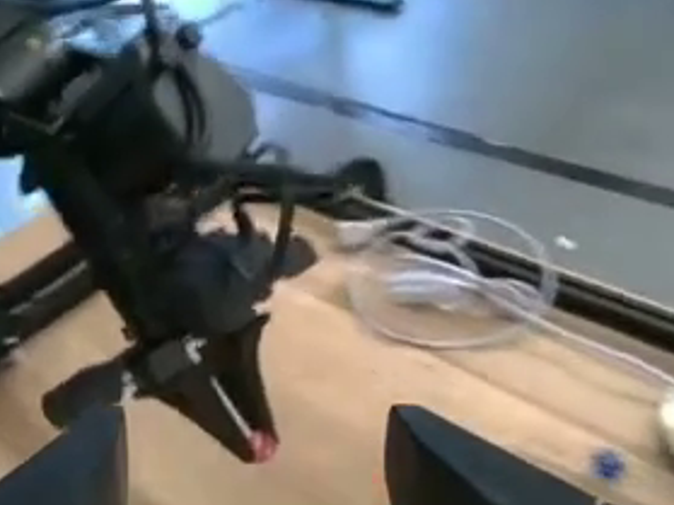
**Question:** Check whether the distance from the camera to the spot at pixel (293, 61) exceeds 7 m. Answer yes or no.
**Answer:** No.

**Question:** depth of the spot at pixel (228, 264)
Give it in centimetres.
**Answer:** 40.8 cm.

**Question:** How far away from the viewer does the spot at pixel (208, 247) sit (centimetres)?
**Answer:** 41.3 cm.

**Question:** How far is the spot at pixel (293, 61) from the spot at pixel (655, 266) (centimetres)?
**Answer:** 167.9 cm.

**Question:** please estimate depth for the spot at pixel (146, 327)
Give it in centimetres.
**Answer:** 43.0 cm.

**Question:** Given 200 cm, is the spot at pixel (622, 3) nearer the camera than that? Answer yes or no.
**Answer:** No.

